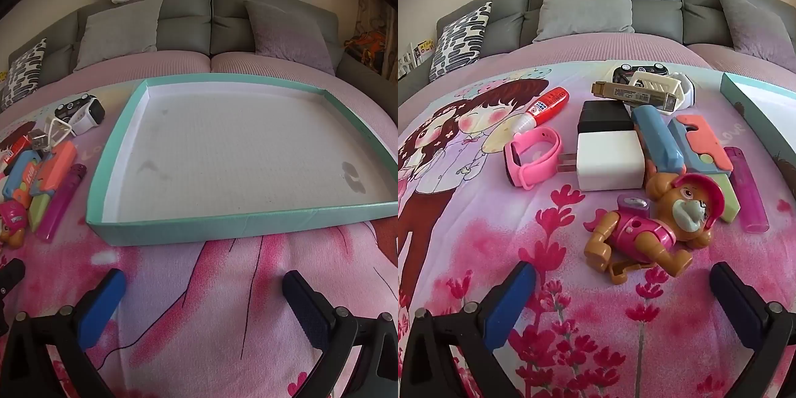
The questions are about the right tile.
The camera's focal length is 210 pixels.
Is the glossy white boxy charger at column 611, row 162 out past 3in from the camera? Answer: yep
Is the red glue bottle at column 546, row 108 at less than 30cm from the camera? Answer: yep
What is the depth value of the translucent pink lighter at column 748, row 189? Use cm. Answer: about 11.8cm
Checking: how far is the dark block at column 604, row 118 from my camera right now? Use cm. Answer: about 14.8cm
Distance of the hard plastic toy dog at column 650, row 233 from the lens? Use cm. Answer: about 9.0cm
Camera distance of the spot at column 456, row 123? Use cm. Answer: about 23.5cm
